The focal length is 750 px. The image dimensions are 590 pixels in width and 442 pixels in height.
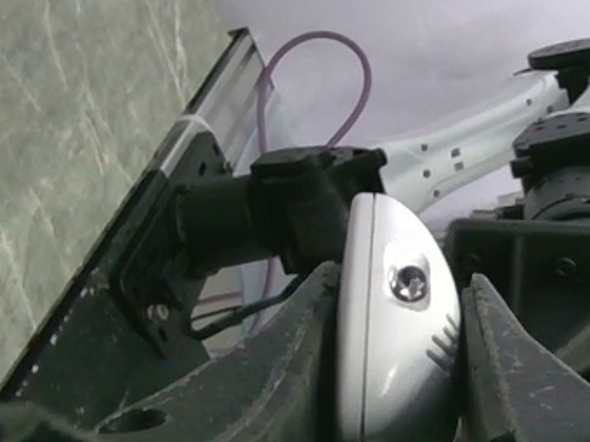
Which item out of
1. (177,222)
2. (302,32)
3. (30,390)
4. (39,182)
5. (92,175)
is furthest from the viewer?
(302,32)

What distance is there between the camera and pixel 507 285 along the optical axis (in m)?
0.229

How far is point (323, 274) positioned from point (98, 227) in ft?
1.182

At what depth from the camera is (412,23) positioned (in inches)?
29.10

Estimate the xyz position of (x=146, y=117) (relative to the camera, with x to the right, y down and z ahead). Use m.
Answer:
(-0.103, -0.075, 0.562)

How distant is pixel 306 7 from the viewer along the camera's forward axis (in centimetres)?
74.6

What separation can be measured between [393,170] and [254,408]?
0.434m

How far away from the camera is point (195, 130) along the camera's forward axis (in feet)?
2.015

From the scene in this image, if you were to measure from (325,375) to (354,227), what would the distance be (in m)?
0.025

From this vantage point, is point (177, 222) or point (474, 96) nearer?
point (177, 222)

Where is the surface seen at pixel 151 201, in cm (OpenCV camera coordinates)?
(-9.4, -1.3, 53.6)

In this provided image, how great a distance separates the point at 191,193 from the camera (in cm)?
54.9

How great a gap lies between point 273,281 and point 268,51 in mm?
273

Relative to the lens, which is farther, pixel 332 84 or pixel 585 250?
pixel 332 84

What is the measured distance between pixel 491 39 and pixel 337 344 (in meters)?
0.684

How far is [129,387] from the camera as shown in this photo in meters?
0.471

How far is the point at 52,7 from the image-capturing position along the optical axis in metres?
0.485

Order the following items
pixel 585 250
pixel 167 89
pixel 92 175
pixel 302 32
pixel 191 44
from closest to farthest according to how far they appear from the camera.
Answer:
pixel 585 250 → pixel 92 175 → pixel 167 89 → pixel 191 44 → pixel 302 32

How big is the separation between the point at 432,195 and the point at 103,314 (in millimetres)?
227

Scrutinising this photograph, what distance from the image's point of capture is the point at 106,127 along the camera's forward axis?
51.3 centimetres

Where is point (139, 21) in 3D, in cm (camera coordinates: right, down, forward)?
(-11.2, -14.8, 58.1)

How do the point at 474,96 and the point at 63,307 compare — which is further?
the point at 474,96

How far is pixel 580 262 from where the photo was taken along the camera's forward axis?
226 millimetres
